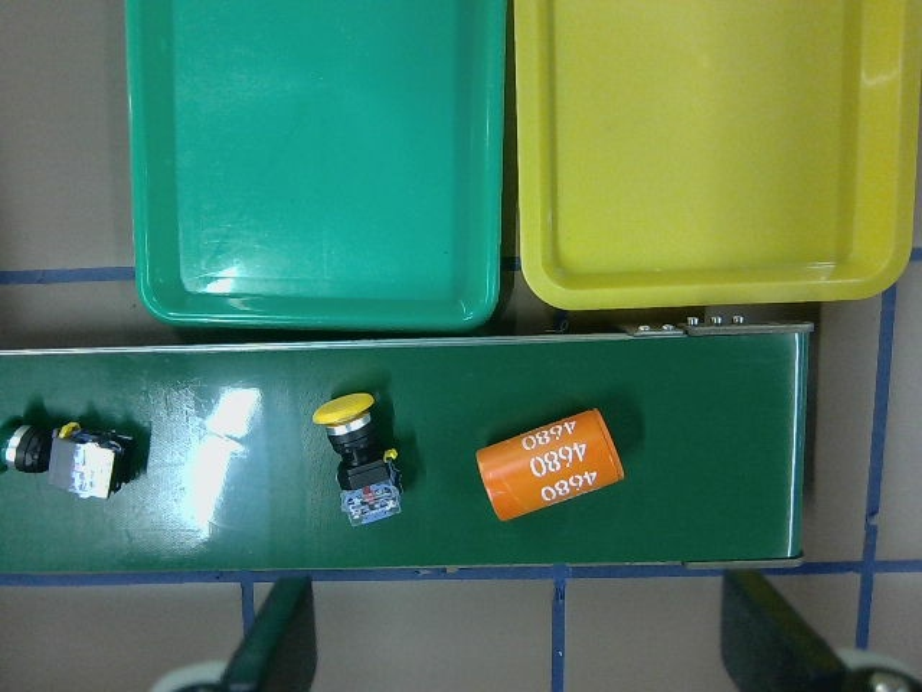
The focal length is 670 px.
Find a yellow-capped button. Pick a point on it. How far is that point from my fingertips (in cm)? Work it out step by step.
Where the fingertips would meet: pixel (513, 587), depth ≈ 16.0 cm
Yellow-capped button: pixel (343, 410), depth ≈ 41.4 cm
Forward = object depth − fingertip depth = 41.4 − 16.0 = 25.4 cm
Right of the fingertips ≈ -8.6 cm
Down from the fingertips ≈ -1.8 cm
Distance = √(forward² + right² + down²) = √(25.4² + (-8.6)² + (-1.8)²) = 26.9 cm
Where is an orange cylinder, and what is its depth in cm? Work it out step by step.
Pixel: (562, 460)
Edges: (486, 487), (612, 442)
Span in the image = √((612 − 486)² + (487 − 442)²) = 134 px
Physical span ≈ 8.1 cm
Distance = focal length × physical span / span in the image = 670 × 8.1 / 134 = 40.5 cm
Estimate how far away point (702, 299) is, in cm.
45.6
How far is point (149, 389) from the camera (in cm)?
43.2
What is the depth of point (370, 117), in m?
0.47
